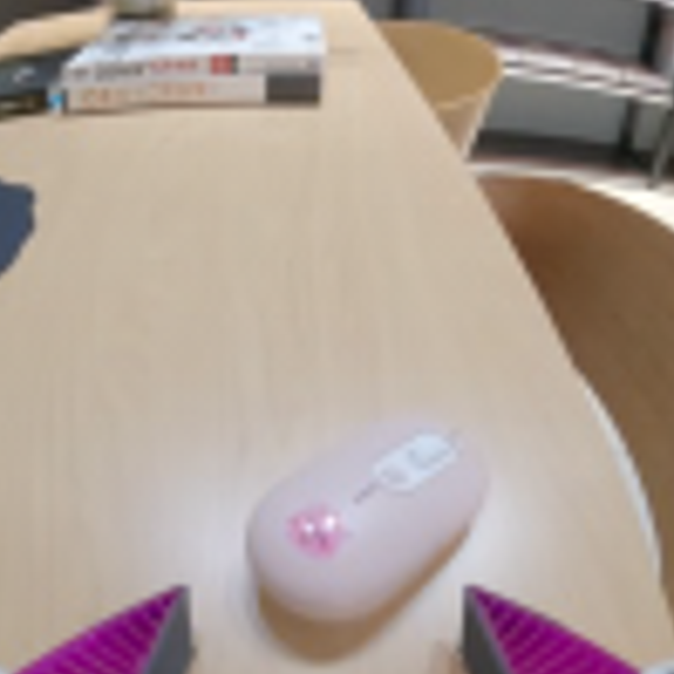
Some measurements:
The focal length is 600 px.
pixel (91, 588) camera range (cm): 20.1
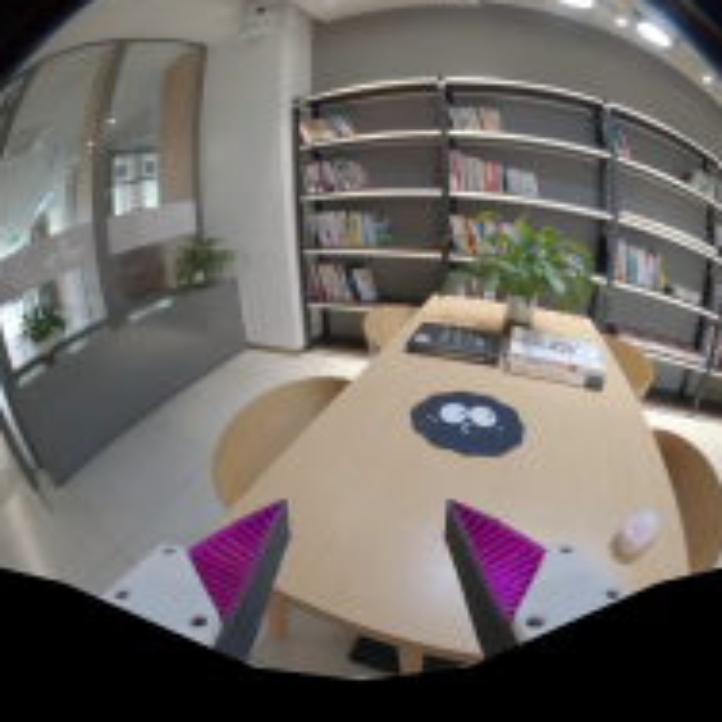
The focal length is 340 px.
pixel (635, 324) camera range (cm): 188.8
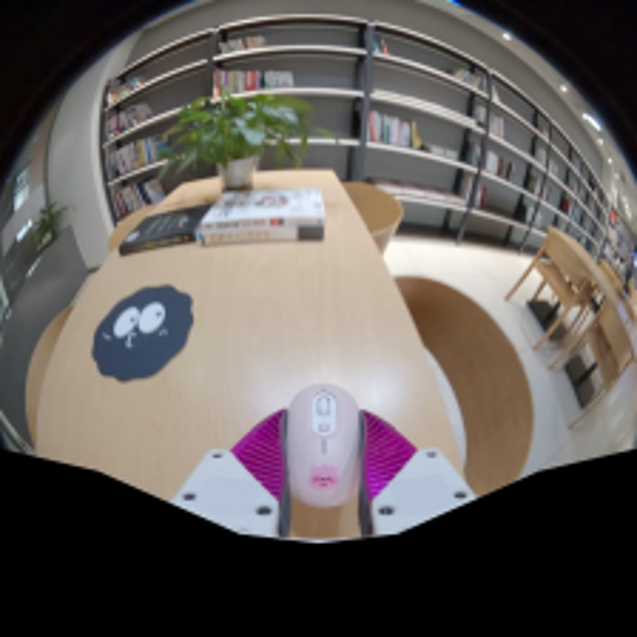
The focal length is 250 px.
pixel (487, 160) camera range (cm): 157.1
